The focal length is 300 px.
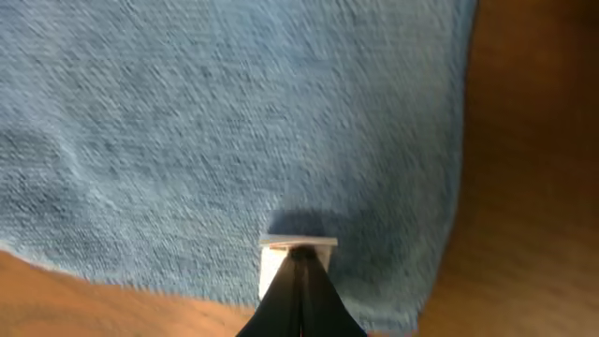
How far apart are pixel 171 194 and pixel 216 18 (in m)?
0.053

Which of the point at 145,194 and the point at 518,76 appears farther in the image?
the point at 145,194

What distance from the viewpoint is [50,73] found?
0.301 feet

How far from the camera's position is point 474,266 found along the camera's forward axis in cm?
8.7

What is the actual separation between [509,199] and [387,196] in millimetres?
31

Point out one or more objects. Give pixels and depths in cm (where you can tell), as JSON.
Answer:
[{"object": "cloth", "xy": [235, 123], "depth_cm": 8.5}, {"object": "small white tag", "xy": [272, 270]}]

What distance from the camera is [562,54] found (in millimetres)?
67

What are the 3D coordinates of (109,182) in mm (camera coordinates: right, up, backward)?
(-60, -5, -97)

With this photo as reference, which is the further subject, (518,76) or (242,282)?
(242,282)

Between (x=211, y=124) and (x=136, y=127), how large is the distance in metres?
0.024

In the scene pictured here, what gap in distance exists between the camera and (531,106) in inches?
2.80

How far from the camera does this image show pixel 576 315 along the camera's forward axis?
8.6 cm

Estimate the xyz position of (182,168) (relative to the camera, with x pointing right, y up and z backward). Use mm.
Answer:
(-34, 0, -91)

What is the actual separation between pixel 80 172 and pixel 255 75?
0.068 metres

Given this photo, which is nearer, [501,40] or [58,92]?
[501,40]

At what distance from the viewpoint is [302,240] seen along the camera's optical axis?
9.0 centimetres

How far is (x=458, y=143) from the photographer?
0.250ft

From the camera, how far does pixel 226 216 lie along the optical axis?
0.306 feet
